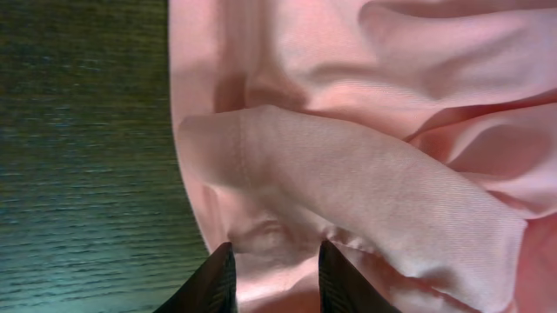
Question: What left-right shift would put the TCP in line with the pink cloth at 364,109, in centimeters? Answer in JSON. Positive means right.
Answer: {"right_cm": 3.0}

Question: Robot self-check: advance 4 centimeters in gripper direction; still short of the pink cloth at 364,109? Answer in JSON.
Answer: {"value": false}

